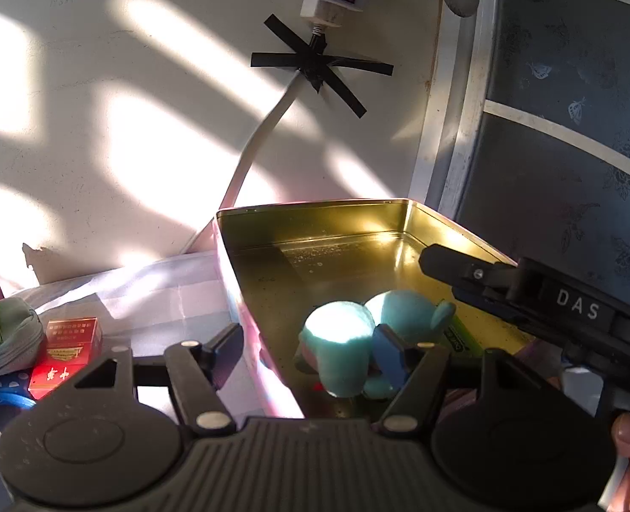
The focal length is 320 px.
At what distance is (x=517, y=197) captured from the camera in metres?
0.458

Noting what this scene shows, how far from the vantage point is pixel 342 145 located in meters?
0.458

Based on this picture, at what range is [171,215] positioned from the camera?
36.9 cm

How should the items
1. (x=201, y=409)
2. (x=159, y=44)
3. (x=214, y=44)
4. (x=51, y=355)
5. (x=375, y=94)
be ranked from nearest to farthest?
1. (x=201, y=409)
2. (x=51, y=355)
3. (x=159, y=44)
4. (x=214, y=44)
5. (x=375, y=94)

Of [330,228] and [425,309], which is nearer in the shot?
[425,309]

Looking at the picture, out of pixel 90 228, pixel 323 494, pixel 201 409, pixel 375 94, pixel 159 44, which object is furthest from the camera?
pixel 375 94

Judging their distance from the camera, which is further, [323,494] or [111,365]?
[111,365]

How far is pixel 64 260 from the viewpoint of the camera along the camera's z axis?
0.308 metres

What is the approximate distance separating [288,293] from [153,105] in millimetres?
263

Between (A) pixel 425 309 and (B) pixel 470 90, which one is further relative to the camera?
(B) pixel 470 90

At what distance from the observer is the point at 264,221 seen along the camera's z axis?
401 mm

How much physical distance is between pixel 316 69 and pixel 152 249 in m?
0.319

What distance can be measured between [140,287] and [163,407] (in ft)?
0.566

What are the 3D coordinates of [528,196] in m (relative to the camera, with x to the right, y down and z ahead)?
(0.358, -0.100, 0.439)

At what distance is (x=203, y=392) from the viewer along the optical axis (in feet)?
0.229

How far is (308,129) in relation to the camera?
1.361 feet

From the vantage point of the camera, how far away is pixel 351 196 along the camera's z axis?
20.49 inches

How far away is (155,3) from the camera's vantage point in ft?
0.739

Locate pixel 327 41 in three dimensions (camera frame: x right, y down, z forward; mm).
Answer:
(19, -288, 356)

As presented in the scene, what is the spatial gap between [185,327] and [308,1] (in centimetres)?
39.7

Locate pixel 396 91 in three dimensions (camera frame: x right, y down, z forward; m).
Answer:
(0.135, -0.270, 0.459)

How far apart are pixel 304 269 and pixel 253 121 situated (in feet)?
0.647

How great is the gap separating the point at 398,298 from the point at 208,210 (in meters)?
0.287
